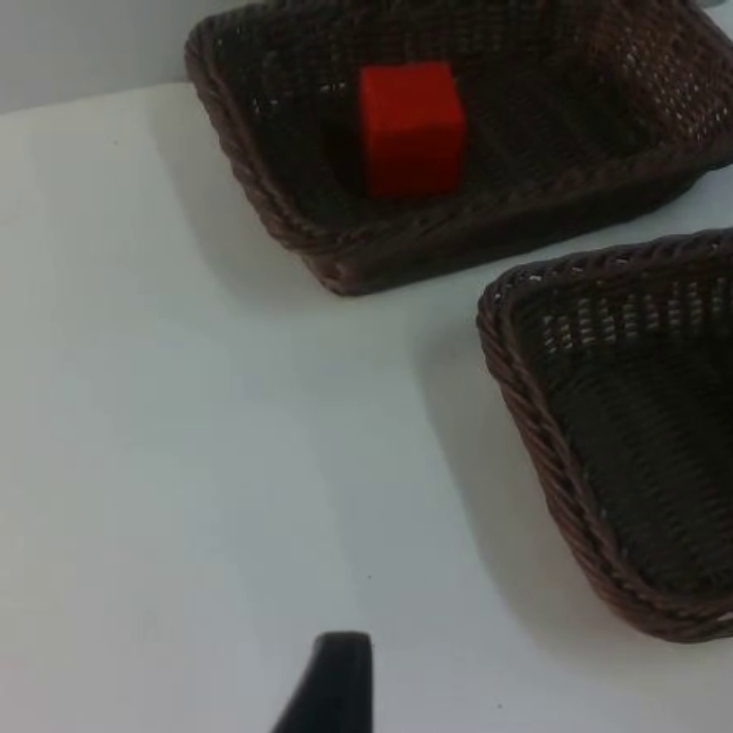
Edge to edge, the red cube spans 53 mm.
